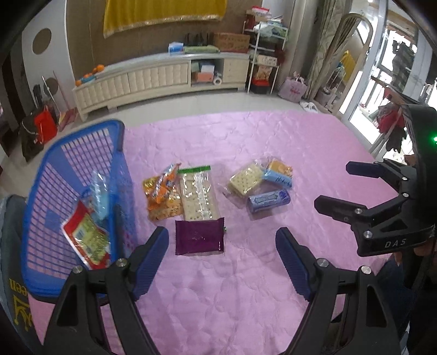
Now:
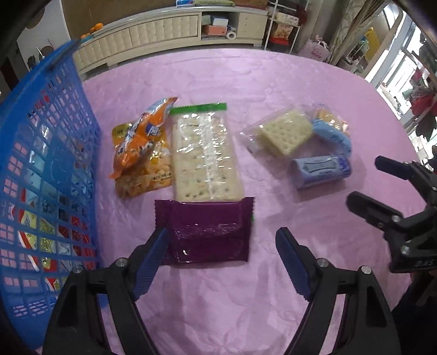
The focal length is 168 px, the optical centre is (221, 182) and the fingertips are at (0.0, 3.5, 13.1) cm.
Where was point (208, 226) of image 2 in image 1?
[202, 232]
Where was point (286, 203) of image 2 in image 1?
[245, 221]
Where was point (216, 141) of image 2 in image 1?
[205, 189]
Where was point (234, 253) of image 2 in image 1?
[216, 247]
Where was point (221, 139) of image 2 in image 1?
[208, 188]
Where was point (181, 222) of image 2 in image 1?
[188, 231]
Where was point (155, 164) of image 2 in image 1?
[172, 203]
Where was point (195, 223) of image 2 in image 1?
[195, 231]
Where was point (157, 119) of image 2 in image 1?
[171, 177]
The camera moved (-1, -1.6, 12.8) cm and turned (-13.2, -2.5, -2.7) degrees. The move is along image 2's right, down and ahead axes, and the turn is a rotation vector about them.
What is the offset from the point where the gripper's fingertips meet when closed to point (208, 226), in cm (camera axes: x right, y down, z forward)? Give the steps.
In image 1: (202, 232)
Lens distortion: small
Without the rotation = (202, 232) rotated by (13.2, 2.5, 2.7) degrees = (209, 191)
Disparity in y = 191 − 226 = -35 px
Pixels from centre = 191 − 182 = 9 px
Depth = (focal length × move down − pixels from centre × move ahead) ÷ disparity = (168 × (-1.6) − 9 × 12.8) ÷ (-35) = (-268.8 − 115.2) ÷ (-35) = -384 ÷ (-35) = 11.0 cm
Right of the camera = (x − centre x) × depth ÷ focal length = (208 − 221) × 11.0 ÷ 168 = -0.9 cm
Down from the camera = (y − centre y) × depth ÷ focal length = (226 − 182) × 11.0 ÷ 168 = 2.9 cm
Offset = (right, down, depth) − fingertips = (-0.9, 2.9, 11.0) − (0.0, 3.5, 13.1) = (-0.9, -0.6, -2.1) cm
Between the fingers? maybe
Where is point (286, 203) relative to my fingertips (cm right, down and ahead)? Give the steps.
In image 1: (245, 221)
Lens distortion: too large to triangulate
Depth by eye ≈ 14.4 cm
Right of the camera ≈ 5.9 cm
Down from the camera ≈ 1.9 cm
Offset = (right, down, depth) − fingertips = (5.9, 1.9, 14.4) − (0.0, 3.5, 13.1) = (5.9, -1.6, 1.3) cm
Between the fingers? no
